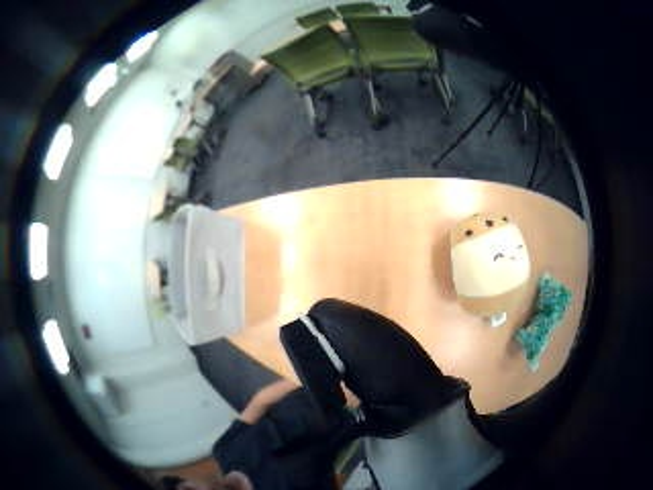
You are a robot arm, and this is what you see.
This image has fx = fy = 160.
1. the camera and the surface at column 213, row 317 less than 10 centimetres apart? Yes or no?
no
2. So how far is the surface at column 186, row 358 from the surface at column 245, row 229 in cm?
325.7 centimetres
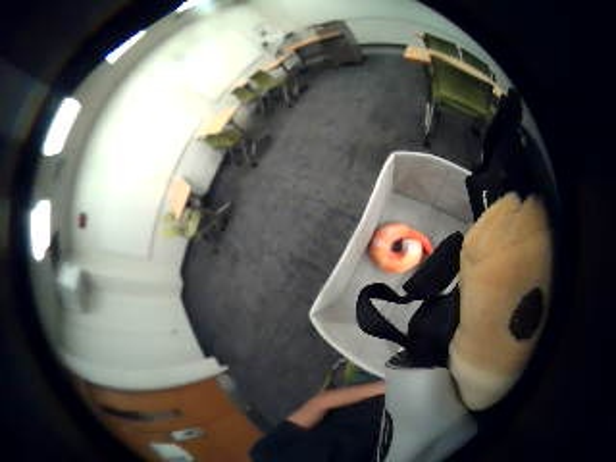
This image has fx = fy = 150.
3. the camera and the surface at column 285, row 131 less than 100 centimetres apart? Yes or no?
no
4. So how far is the surface at column 193, row 183 from the surface at column 237, row 258 in cm?
141.3 centimetres
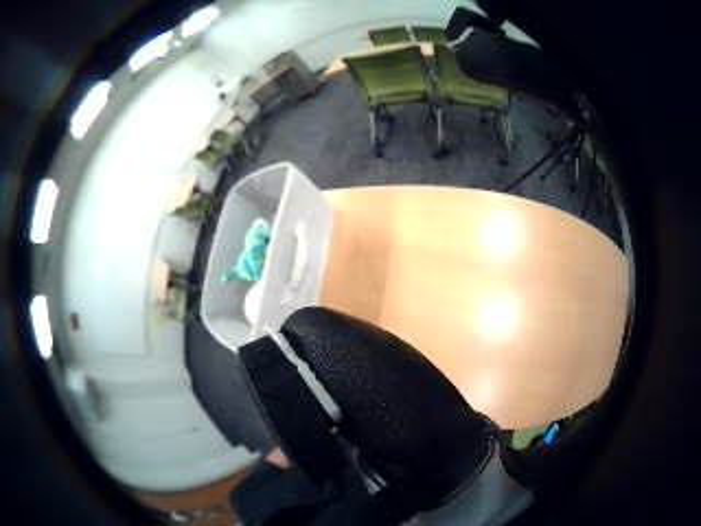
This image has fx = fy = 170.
5. the camera and the surface at column 253, row 154 less than 400 centimetres apart? Yes or no?
yes
6. So how far is the surface at column 467, row 237 from the surface at column 253, row 154 in cm?
270.1 centimetres
